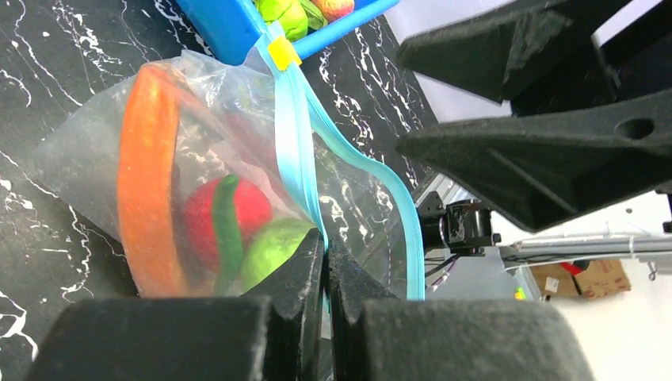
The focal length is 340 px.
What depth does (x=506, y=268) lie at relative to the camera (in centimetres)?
83.2

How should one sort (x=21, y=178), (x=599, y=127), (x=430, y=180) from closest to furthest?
(x=599, y=127)
(x=21, y=178)
(x=430, y=180)

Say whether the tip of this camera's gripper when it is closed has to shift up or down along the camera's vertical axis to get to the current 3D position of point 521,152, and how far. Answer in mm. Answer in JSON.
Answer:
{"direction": "up", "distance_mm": 35}

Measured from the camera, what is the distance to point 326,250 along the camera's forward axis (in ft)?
0.390

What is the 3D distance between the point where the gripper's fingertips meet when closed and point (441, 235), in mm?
455

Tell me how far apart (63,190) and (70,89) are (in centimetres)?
10.5

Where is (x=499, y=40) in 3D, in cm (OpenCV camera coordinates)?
(8.0, -7.2, 16.0)

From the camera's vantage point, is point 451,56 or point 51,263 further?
point 51,263

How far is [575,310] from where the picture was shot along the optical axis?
2.561 metres

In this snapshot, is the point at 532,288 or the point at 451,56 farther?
the point at 532,288

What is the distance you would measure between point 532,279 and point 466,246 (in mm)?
560

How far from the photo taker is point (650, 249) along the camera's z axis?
0.624m

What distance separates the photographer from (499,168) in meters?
0.145

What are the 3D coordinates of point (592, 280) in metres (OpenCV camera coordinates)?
(1.931, 0.637, 2.489)

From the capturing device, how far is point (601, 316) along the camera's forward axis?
7.957 feet

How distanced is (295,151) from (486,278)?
762 millimetres

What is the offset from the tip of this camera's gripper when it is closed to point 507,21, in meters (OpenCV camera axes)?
(0.082, -0.096, 0.002)

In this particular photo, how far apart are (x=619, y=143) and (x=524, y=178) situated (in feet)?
0.120

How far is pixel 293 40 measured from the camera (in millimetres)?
421

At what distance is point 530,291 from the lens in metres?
0.896

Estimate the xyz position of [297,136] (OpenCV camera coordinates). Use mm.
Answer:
(-12, -21, 126)

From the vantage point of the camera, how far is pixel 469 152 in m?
0.140

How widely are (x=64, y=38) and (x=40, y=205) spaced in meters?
0.164

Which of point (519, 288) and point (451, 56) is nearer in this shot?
point (451, 56)

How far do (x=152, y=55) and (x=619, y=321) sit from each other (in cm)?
311.7

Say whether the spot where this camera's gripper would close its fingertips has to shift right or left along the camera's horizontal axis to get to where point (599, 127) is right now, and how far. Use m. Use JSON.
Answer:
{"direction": "right", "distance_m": 0.094}

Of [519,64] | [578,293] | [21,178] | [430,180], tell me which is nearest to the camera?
[519,64]
